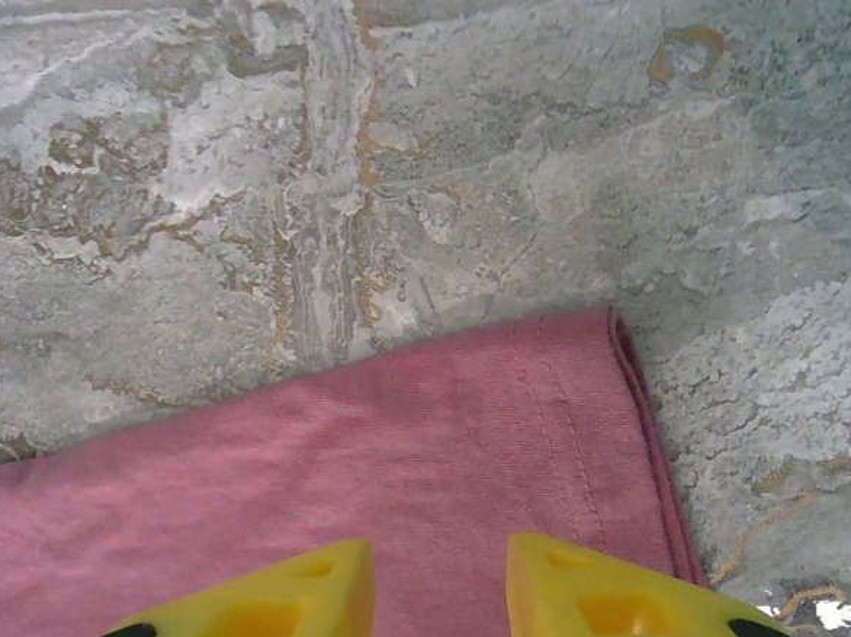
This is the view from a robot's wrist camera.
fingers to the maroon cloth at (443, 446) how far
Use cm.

5.0 cm

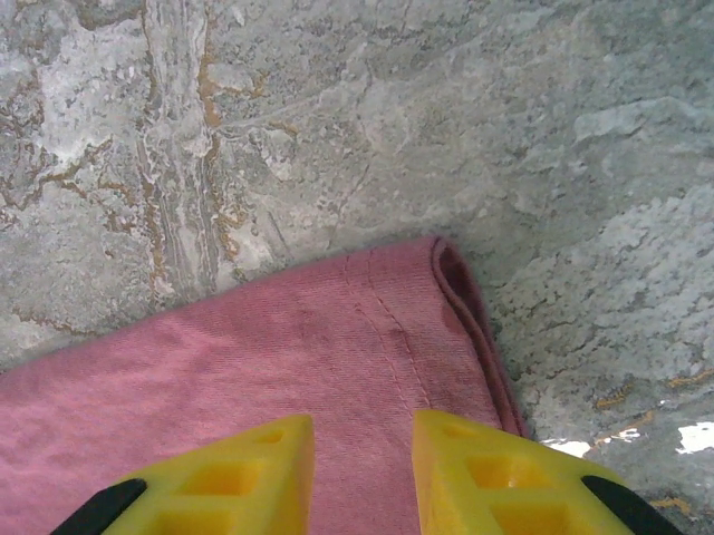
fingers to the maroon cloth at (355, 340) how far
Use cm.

2.2 cm

